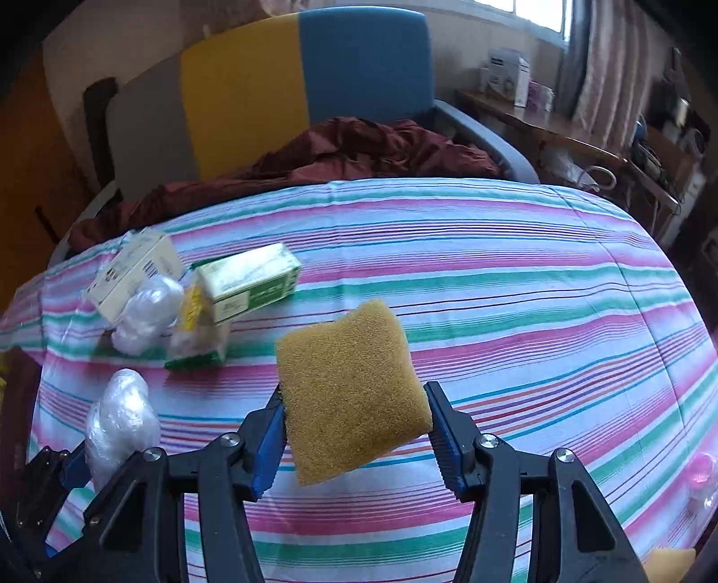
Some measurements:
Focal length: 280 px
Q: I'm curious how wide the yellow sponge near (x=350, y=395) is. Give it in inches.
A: 2.0 in
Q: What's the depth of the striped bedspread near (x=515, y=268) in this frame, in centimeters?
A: 21.6 cm
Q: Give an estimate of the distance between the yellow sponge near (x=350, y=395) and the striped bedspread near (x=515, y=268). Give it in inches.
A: 7.8 in
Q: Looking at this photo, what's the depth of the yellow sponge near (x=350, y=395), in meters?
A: 0.098 m
